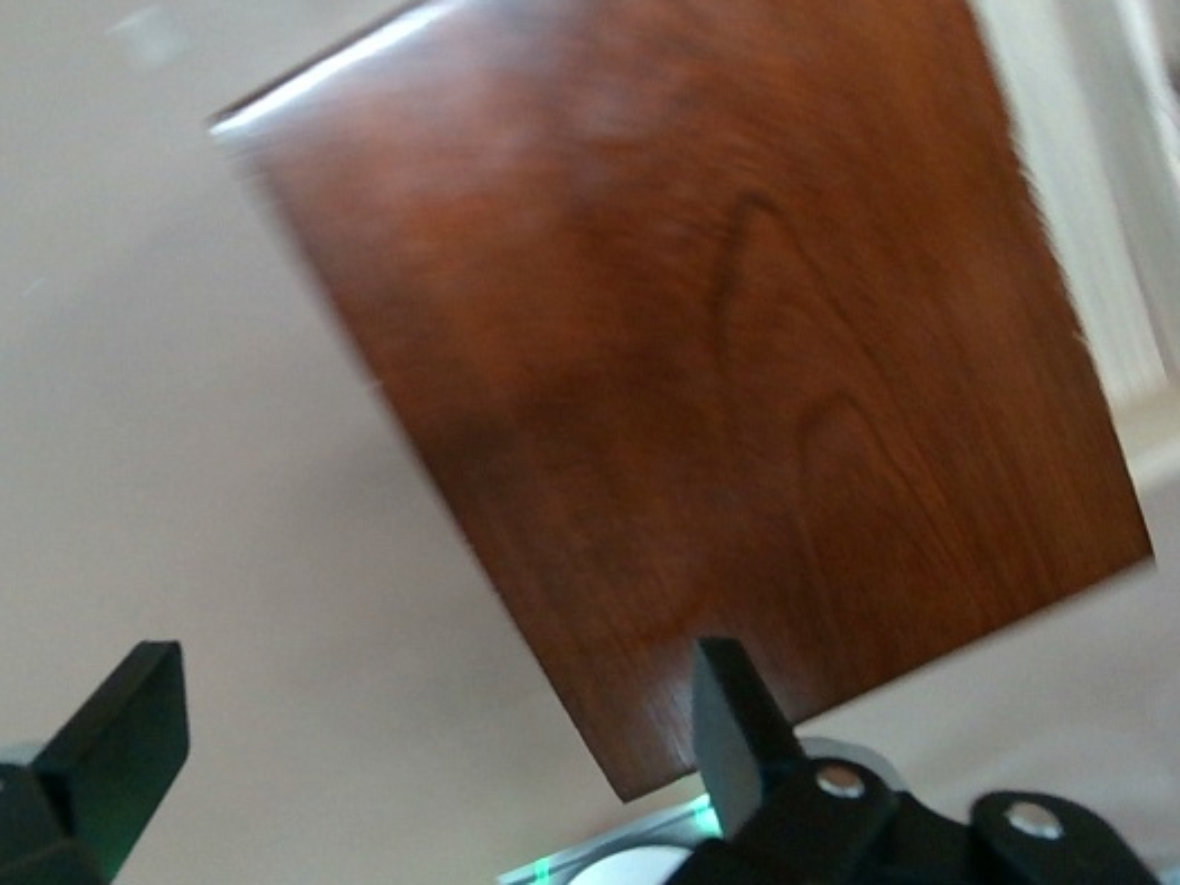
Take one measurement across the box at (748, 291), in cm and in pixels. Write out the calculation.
Physical span: about 25.2 cm
Opposite edges: (416, 458), (1017, 157)
Apparent span = sqrt((1017 - 416)^2 + (458 - 157)^2) = 672 px
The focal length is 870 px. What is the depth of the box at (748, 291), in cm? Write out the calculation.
Depth = focal length * physical span / apparent span = 870 * 25.2 / 672 = 32.6 cm
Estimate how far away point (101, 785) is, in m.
0.12
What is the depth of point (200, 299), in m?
0.54
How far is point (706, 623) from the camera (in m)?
0.37
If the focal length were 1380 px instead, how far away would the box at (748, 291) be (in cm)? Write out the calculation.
Depth = focal length * physical span / apparent span = 1380 * 25.2 / 672 = 51.8 cm
